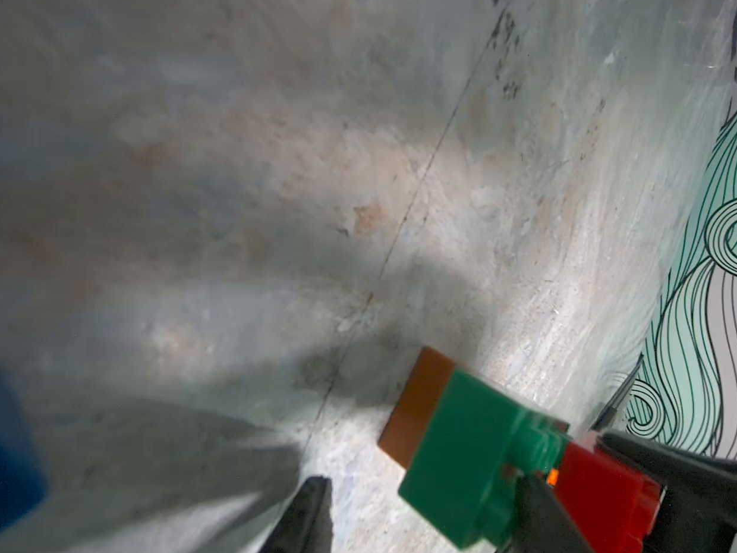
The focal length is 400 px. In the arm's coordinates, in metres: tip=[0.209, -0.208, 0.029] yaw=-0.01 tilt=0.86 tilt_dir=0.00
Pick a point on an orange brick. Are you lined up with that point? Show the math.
Orange brick: at (416, 400)
Where the gripper would land, going straight down: (418, 490)
Offset right in the image ≈ 0.019 m
Offset up in the image ≈ 0.001 m
Image right, in the arm's axes = (cos(yaw), sin(yaw)) = (cos(-0.01), sin(-0.01)) = (1.000, -0.010)
Image up, in the arm's axes = (-sin(yaw), cos(yaw)) = (0.010, 1.000)
Move = offset right × image right + offset up × image up = 0.019 × (1.000, -0.010) + 0.001 × (0.010, 1.000) = (0.019, 0.001) m
Goal = tip + move = (0.209, -0.208) + (0.019, 0.001) = (0.228, -0.207) m
Length of the move = √(0.019² + 0.001²) = 0.019 m
Lined up (within 0.02 m)? 0.019 < 0.02, so yes
